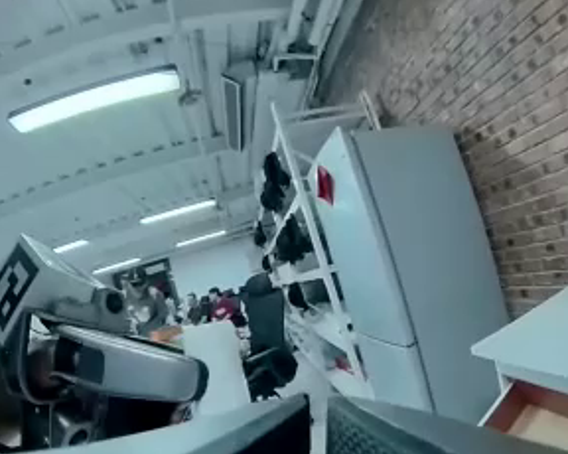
What is the distance between the spot at x=436, y=131 and the spot at x=328, y=184, measured point to point in feet?
1.9 ft
How far does the camera sit from the spot at x=141, y=154 in feet?
12.3 ft
How far is the spot at x=186, y=172 from me, looking through this camera in feet?
13.8 ft
